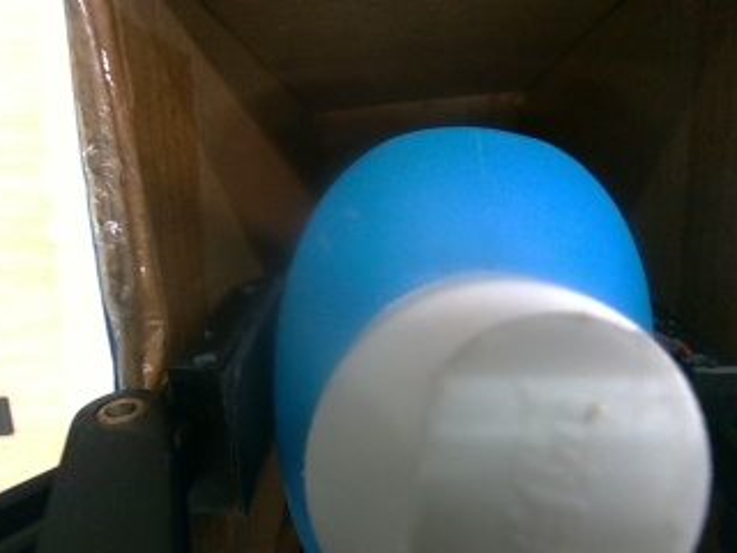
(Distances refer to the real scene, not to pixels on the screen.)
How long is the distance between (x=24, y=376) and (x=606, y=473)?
305mm

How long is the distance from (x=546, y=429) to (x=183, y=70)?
0.267 ft

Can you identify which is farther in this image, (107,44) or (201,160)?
(201,160)

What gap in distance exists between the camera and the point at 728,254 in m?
0.08

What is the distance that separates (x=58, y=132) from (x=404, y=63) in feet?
0.62

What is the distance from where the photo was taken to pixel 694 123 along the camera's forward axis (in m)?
0.09

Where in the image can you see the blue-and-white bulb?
[457, 323]

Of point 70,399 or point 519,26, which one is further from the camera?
point 70,399

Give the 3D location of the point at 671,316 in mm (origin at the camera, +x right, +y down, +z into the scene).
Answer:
(50, 7, 81)

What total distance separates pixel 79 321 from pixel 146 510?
243mm

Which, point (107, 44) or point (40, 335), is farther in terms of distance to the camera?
point (40, 335)

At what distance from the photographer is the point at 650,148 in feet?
0.34

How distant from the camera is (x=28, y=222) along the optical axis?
10.26 inches

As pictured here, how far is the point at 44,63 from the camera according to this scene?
9.76 inches

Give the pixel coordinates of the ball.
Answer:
(468,266)

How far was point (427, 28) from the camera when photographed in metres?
0.13

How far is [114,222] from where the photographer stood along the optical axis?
6.9 cm

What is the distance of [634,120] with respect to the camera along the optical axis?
109mm

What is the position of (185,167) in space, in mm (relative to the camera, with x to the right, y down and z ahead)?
(-32, -19, 87)
